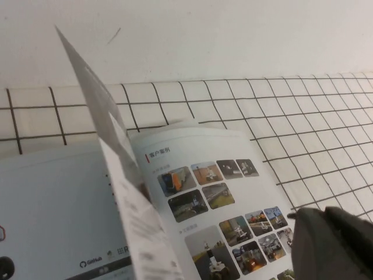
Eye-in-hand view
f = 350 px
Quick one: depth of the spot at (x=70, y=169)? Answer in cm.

Approximately 37 centimetres

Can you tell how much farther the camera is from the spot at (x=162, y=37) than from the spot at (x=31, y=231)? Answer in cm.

Approximately 14 centimetres

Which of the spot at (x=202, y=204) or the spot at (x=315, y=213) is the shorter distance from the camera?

The spot at (x=315, y=213)

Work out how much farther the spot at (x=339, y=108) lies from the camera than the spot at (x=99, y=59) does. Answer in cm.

Approximately 29 centimetres

